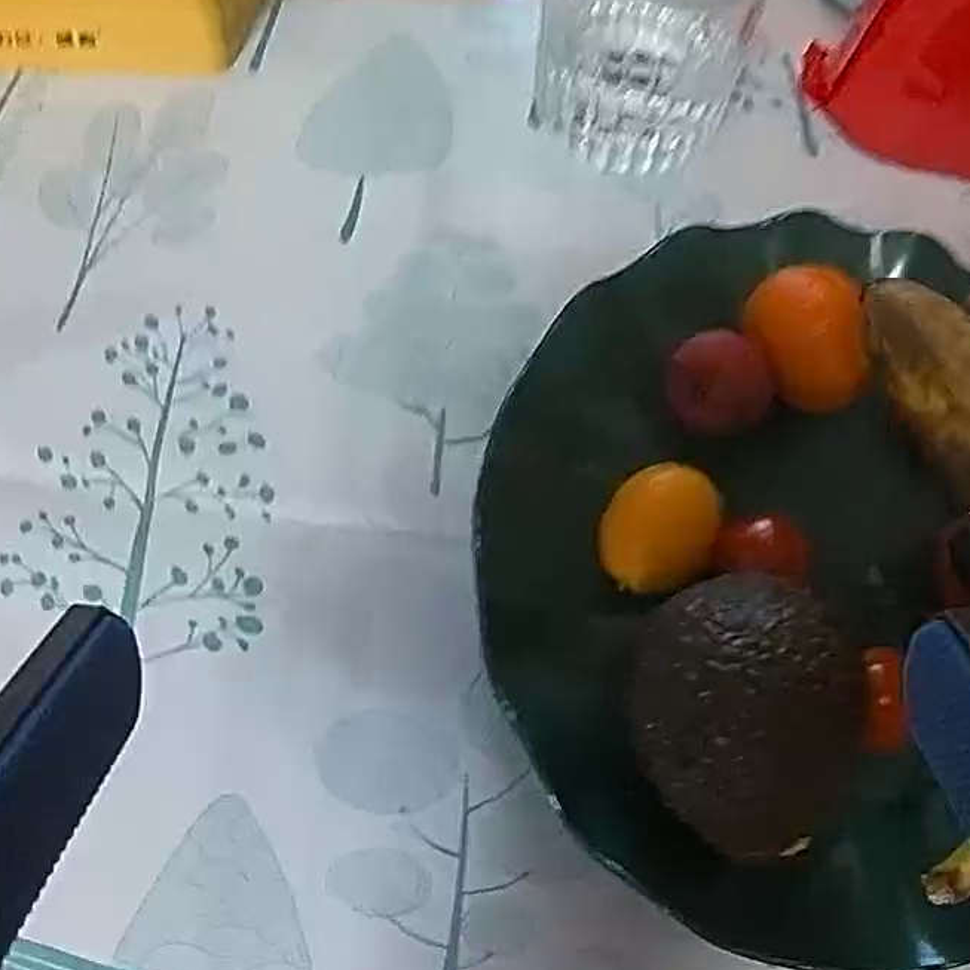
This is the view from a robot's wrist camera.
Sorting detections by x ascending, would the big yellow fruit seen at <661, 520> come after or before an object sitting exactly at the image centre?
After
A horizontal line sweeps down the photo from the top edge. Which of the bumpy dark avocado or the big yellow fruit seen at <661, 520> does it touch first?
The big yellow fruit
Does the left side of the frame lie nearer to the bumpy dark avocado than the right side does?
No
Viewed in portrait after an anticlockwise quarter-turn, does the bumpy dark avocado lie toward the top or bottom?
Top
When handing tools across in bottom-to-top image order, which of the big yellow fruit seen at <661, 520> or the bumpy dark avocado passes over last?
The big yellow fruit
